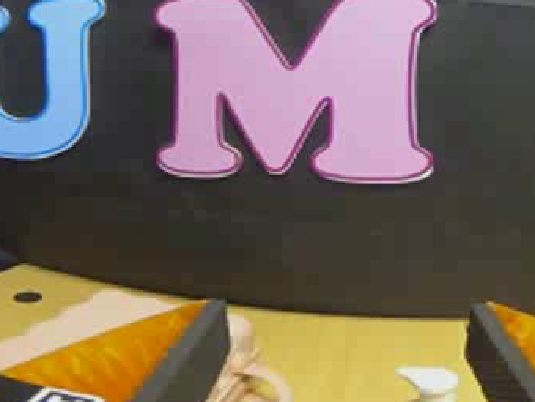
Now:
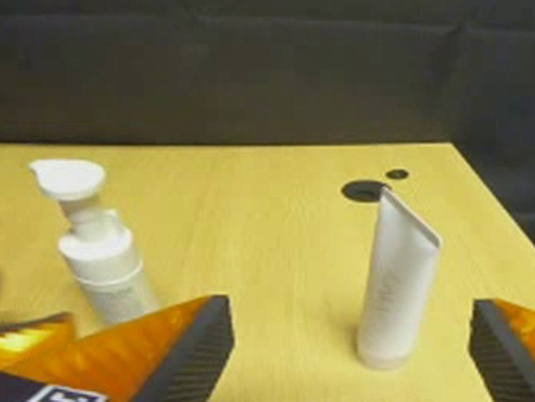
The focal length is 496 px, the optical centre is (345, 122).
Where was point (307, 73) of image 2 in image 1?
[528, 271]
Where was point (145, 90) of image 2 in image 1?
[392, 282]
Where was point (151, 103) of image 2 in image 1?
[395, 292]
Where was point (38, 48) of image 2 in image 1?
[300, 242]
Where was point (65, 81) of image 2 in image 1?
[320, 270]
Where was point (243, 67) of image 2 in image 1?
[477, 267]
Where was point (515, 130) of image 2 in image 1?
out of view
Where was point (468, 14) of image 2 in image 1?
out of view
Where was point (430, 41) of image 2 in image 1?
out of view
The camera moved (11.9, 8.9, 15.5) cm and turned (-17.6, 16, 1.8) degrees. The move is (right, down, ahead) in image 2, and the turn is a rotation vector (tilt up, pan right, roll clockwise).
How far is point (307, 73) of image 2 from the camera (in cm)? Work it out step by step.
Same point in image 1: (528, 271)
Lens distortion: too large to triangulate
Estimated depth ≈ 60.3 cm
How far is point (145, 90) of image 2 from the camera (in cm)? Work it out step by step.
Same point in image 1: (392, 282)
Lens distortion: too large to triangulate
Estimated depth ≈ 57.4 cm
